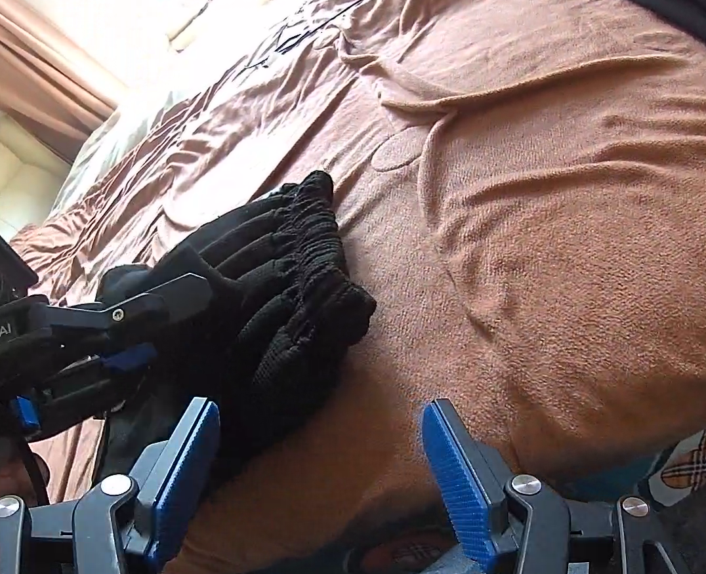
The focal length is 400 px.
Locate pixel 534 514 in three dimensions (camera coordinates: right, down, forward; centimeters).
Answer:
(3.8, 4.5, 6.8)

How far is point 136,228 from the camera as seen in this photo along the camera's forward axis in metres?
0.611

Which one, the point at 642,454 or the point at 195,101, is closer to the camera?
the point at 642,454

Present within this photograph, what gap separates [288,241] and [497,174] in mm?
143

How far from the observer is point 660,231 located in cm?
16.6

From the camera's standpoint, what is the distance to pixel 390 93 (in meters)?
0.370

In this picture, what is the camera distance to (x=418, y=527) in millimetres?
205

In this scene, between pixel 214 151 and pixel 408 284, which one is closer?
pixel 408 284

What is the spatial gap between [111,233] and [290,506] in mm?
668

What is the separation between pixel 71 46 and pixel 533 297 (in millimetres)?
1730

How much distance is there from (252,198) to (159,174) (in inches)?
12.84

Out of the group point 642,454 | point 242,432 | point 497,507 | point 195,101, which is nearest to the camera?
point 497,507

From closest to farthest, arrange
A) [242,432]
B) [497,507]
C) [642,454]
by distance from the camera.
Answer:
[497,507], [642,454], [242,432]

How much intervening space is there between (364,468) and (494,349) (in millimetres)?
90

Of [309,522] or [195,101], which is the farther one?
[195,101]

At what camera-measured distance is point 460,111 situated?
0.297m

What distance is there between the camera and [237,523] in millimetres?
230

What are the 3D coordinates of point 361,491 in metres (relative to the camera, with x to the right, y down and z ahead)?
(0.006, 0.106, 0.196)

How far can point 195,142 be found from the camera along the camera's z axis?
601 mm

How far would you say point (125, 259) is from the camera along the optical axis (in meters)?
0.564

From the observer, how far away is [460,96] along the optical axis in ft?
0.954

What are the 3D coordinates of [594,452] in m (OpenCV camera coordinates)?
(0.114, 0.075, 0.157)

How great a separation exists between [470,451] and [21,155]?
1885mm
